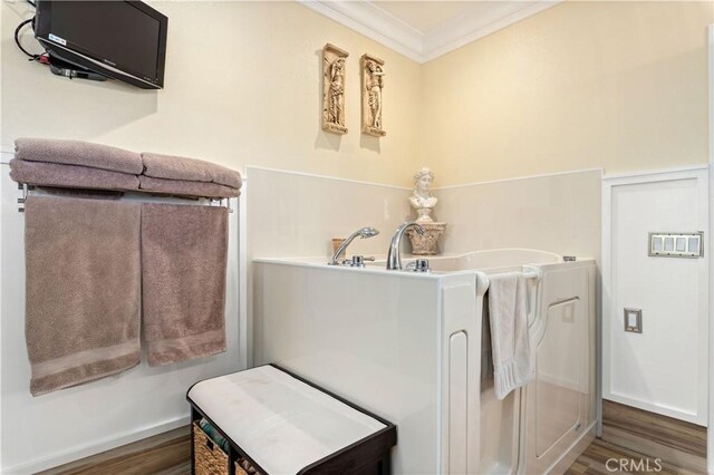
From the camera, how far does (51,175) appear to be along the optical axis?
3.93 ft

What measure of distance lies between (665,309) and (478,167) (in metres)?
1.29

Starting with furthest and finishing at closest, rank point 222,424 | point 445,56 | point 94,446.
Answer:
point 445,56 > point 94,446 > point 222,424

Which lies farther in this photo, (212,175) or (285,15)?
(285,15)

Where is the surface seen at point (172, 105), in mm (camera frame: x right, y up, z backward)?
(-860, 616, -1655)

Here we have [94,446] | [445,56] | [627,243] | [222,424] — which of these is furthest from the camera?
[445,56]

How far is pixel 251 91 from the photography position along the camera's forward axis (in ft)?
6.31

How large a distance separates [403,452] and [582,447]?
116 cm

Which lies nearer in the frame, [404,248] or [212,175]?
[212,175]

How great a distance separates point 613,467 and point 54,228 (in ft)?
7.97

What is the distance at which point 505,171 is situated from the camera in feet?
7.56

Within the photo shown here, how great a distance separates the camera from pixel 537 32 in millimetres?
2164

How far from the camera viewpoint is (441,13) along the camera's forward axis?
2.41 metres

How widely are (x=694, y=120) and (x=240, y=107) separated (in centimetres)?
217

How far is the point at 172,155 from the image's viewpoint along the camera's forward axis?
5.34 ft

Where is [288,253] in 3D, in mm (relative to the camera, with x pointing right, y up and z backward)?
(-392, -92, -2031)

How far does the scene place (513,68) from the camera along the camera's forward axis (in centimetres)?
227

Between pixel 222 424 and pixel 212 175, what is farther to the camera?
pixel 212 175

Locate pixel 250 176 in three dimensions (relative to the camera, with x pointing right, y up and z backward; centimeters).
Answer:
(-57, 32, -189)

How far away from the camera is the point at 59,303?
125 cm

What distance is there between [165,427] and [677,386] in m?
2.34

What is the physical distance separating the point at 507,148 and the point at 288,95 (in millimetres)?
1414

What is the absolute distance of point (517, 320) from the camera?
1271 millimetres
